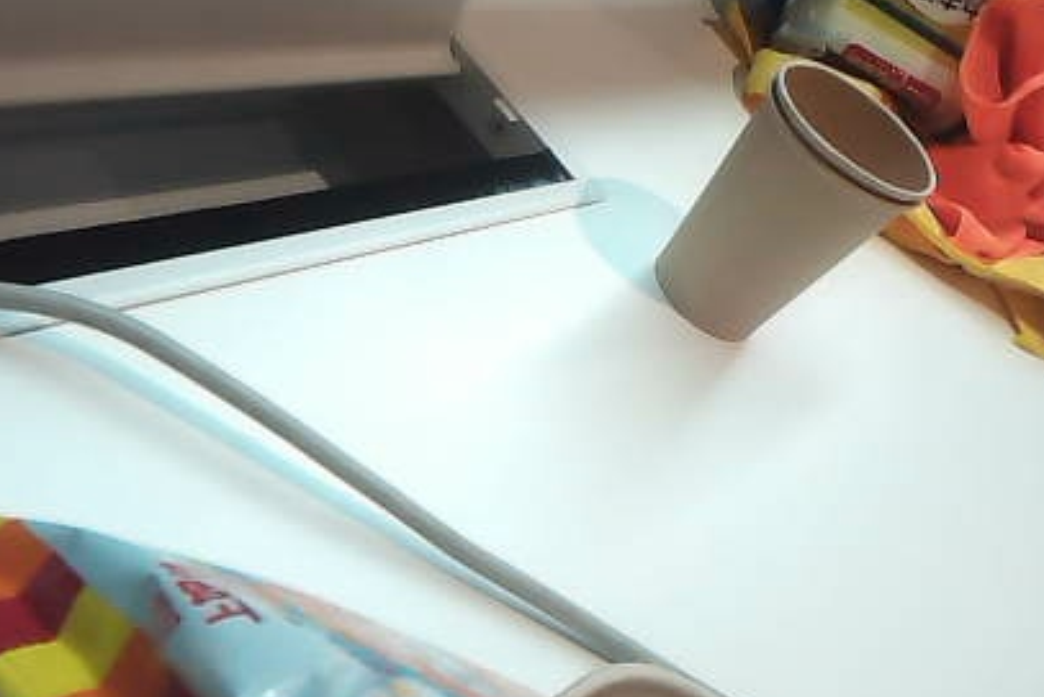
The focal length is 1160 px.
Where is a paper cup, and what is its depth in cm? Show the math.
Position in the image: (821, 168)
Edges: (678, 310), (881, 106)
Apparent size = √((881 - 678)² + (310 - 106)²) = 288 px
True size ≈ 11.6 cm
Distance from the camera = focal length · true size / apparent size = 1160 · 11.6 / 288 = 46.7 cm
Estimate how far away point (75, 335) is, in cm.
32.0
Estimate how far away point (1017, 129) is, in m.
0.68
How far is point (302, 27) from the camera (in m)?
0.46
